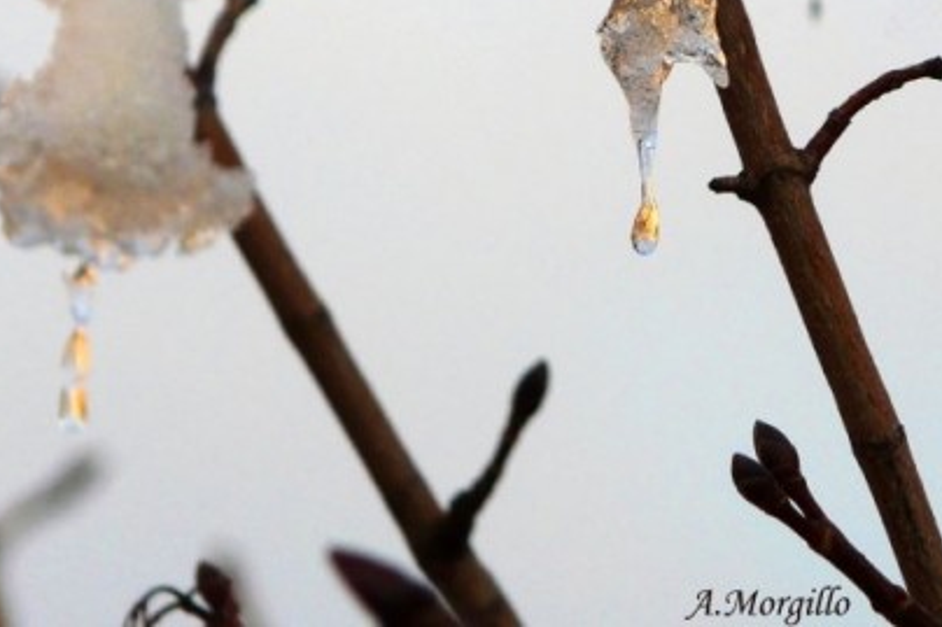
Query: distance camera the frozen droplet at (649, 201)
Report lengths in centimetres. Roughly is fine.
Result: 38 cm
